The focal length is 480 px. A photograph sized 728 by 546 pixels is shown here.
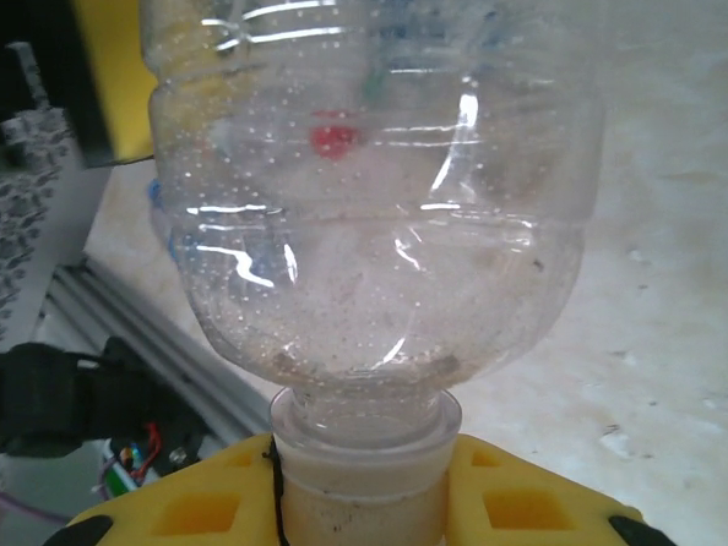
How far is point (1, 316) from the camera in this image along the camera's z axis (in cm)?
64.2

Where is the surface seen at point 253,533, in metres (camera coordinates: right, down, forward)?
(-0.014, 0.034, 0.061)

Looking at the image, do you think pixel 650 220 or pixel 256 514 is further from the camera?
pixel 650 220

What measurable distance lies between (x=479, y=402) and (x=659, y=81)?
8.11 inches

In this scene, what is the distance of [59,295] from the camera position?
0.66 m

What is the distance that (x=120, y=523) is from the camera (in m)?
0.06

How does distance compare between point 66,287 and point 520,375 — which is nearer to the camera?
point 520,375

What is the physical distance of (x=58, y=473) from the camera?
581 millimetres

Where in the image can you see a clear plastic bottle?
(370,203)

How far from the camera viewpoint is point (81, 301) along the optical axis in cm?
61.4

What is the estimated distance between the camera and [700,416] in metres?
0.23

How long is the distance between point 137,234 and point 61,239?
192mm

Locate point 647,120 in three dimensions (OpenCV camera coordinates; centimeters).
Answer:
(15.5, -8.3, 26.4)

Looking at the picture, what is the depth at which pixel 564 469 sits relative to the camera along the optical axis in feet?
0.84

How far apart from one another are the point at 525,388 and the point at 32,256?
665mm

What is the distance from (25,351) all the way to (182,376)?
13.4 cm

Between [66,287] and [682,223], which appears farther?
[66,287]

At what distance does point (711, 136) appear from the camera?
0.804 feet
